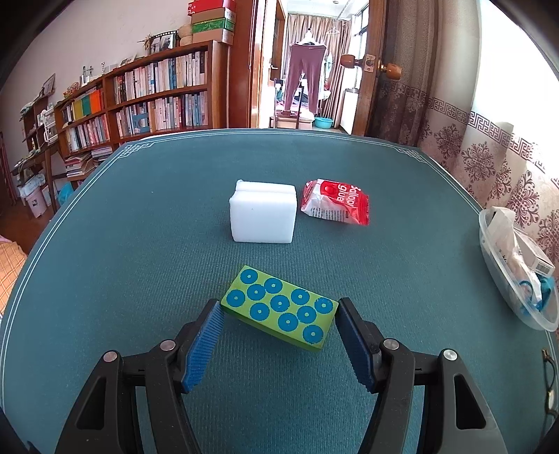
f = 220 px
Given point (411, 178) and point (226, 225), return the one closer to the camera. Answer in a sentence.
Of point (411, 178) and point (226, 225), the camera is closer to point (226, 225).
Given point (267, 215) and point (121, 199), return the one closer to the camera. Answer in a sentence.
Of point (267, 215) and point (121, 199), the camera is closer to point (267, 215).
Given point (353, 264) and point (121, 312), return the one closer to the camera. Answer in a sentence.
Of point (353, 264) and point (121, 312), the camera is closer to point (121, 312).
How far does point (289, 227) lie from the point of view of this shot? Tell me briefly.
The camera depth at point (289, 227) is 0.180 meters.
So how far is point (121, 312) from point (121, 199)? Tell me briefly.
The distance from point (121, 312) to point (121, 199) is 0.178 meters.
